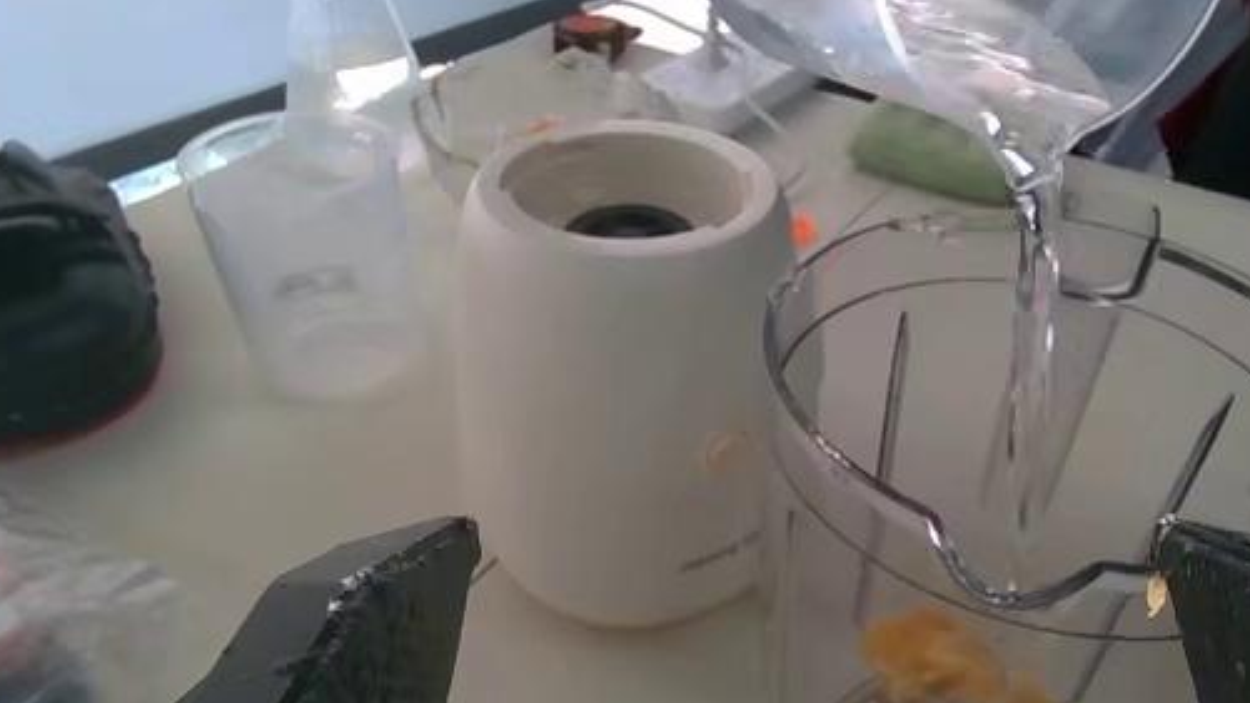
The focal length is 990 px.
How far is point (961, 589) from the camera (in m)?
0.17
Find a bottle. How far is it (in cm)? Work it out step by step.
Position in the image: (353, 61)
Endpoints: (291, 22), (395, 17)
Apparent size = sqrt((395 - 291)**2 + (22 - 17)**2) = 104 px
Physical size ~ 6.4 cm
Depth = focal length * physical size / apparent size = 990 * 6.4 / 104 = 60.9 cm
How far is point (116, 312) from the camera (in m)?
0.46
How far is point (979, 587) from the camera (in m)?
0.17
